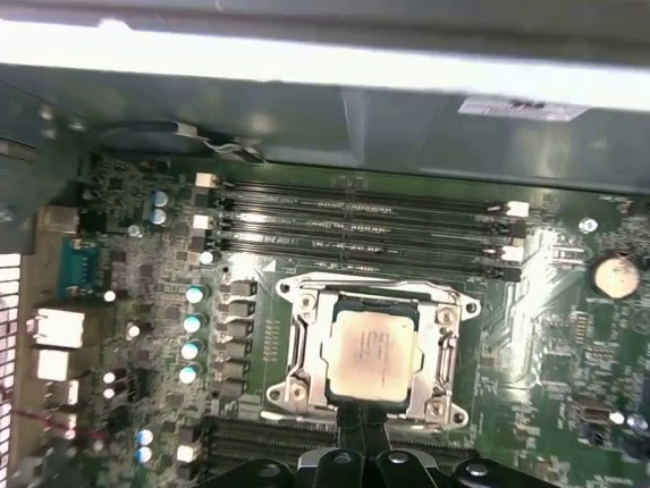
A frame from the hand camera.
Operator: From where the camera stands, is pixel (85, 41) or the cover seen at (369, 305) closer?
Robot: Pixel (85, 41).
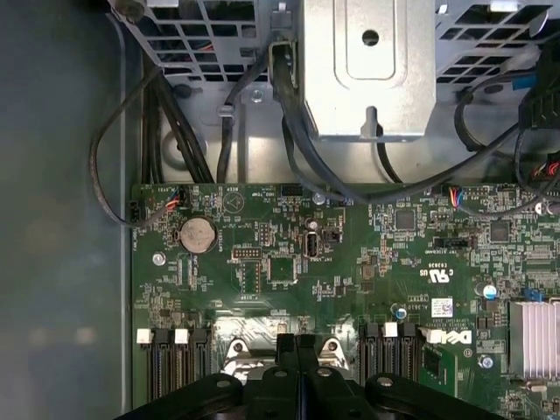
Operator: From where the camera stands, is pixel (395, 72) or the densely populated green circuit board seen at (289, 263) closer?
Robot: Pixel (395, 72).
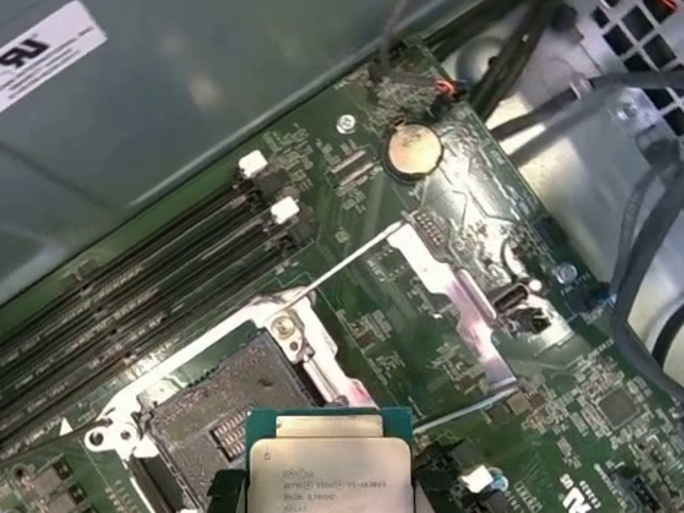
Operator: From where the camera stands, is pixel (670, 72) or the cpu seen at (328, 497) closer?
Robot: The cpu seen at (328, 497).
